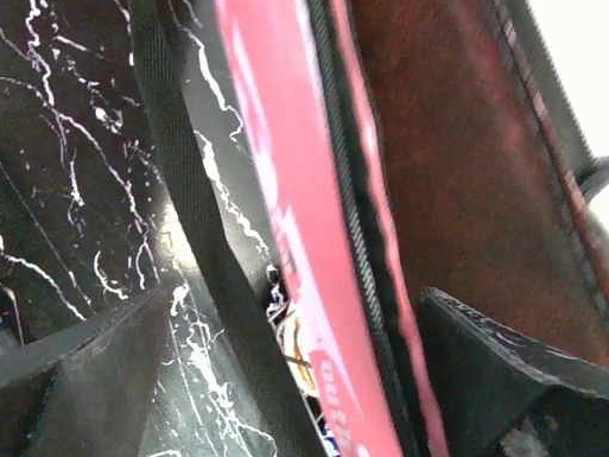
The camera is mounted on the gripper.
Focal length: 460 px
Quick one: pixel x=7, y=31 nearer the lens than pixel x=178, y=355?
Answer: yes
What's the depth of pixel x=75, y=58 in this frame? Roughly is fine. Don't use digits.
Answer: twenty-nine centimetres
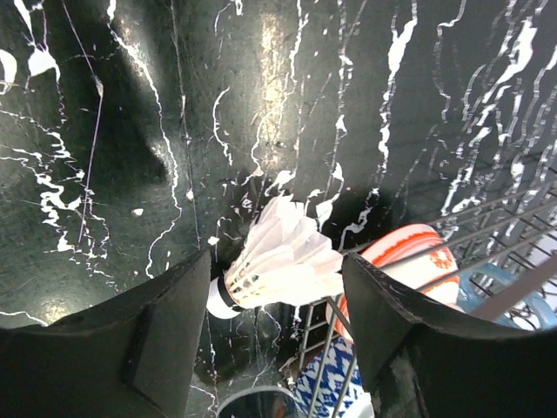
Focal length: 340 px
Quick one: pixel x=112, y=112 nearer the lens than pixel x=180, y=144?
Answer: yes
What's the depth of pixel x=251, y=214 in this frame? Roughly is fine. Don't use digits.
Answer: twenty-one centimetres
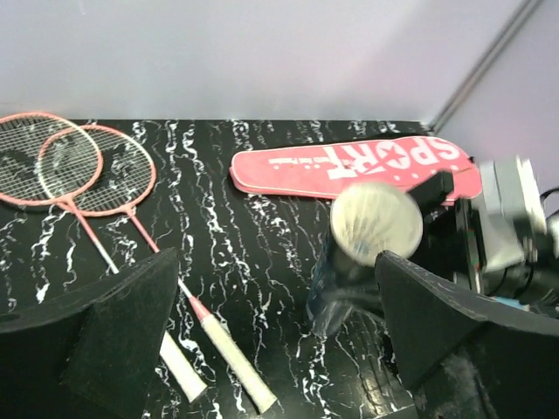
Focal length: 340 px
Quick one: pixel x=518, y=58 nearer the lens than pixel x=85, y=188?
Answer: no
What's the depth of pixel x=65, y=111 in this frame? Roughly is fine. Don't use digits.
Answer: seventy-two centimetres
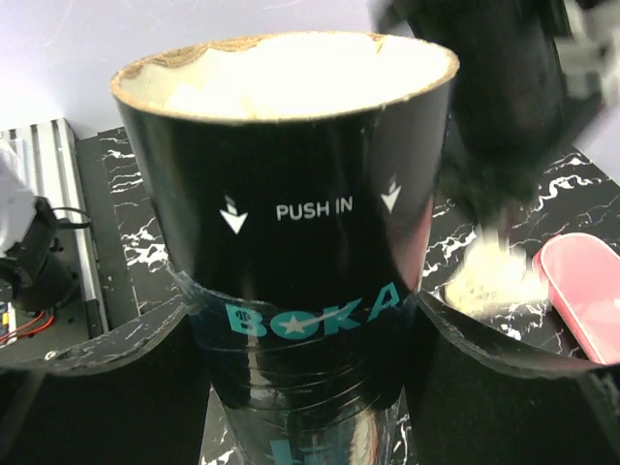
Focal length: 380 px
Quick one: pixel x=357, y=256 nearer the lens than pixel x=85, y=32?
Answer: yes
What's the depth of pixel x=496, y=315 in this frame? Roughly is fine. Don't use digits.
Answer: forty-five centimetres
